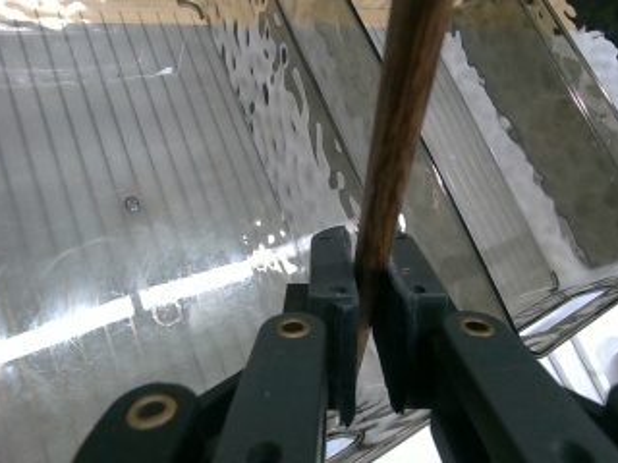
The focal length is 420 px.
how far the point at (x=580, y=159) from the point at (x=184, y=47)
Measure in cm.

26.2 cm

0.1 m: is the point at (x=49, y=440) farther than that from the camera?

Yep

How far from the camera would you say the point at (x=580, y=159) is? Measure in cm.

27.1 cm

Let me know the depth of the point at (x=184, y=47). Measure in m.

0.249 m

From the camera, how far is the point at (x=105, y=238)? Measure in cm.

19.4 cm

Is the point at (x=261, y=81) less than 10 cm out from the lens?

Nope

